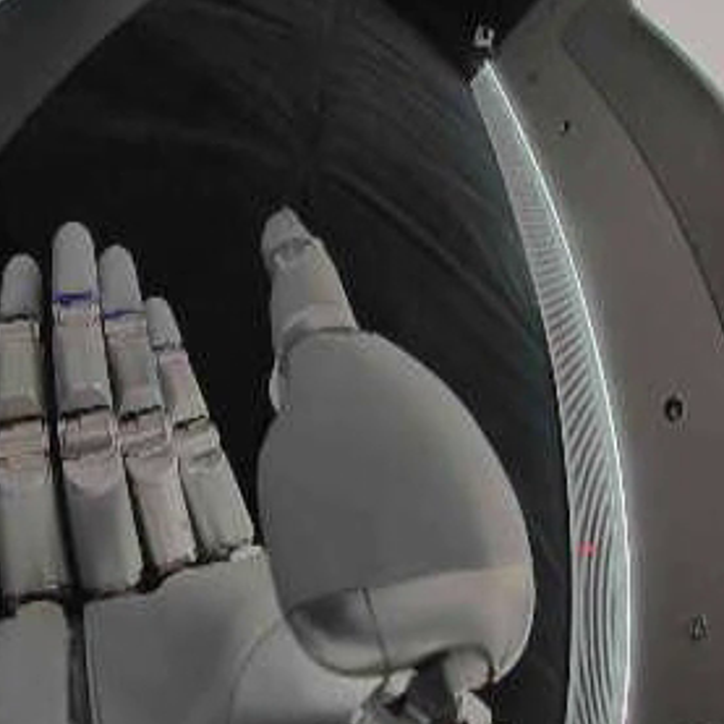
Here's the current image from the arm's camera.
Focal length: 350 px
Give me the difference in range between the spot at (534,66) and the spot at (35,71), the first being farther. 81.3 inches
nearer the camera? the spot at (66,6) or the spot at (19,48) The spot at (19,48)
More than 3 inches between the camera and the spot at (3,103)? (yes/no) Yes
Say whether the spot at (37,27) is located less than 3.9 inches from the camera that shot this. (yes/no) No
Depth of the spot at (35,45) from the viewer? 6.8 inches
